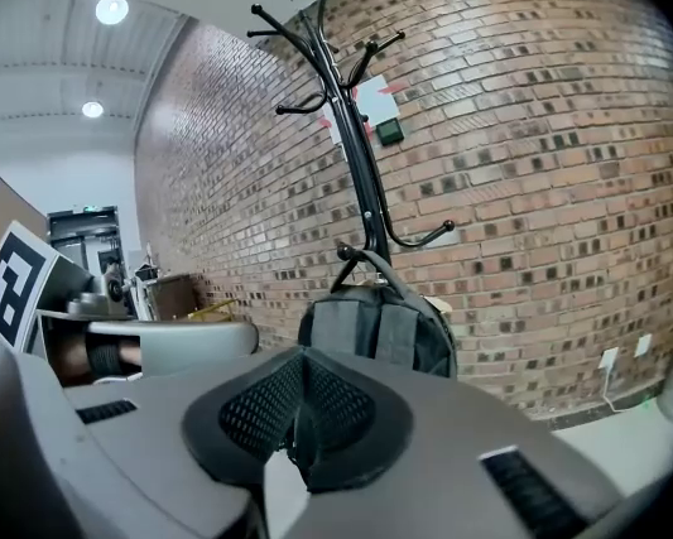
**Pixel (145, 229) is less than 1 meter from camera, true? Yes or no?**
No.

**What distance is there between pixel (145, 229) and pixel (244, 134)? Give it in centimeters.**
387.8 centimeters.

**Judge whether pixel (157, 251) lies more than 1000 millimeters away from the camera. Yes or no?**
Yes.

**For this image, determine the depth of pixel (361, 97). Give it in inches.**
23.7 inches.

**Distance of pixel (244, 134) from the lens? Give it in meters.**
0.925 meters.

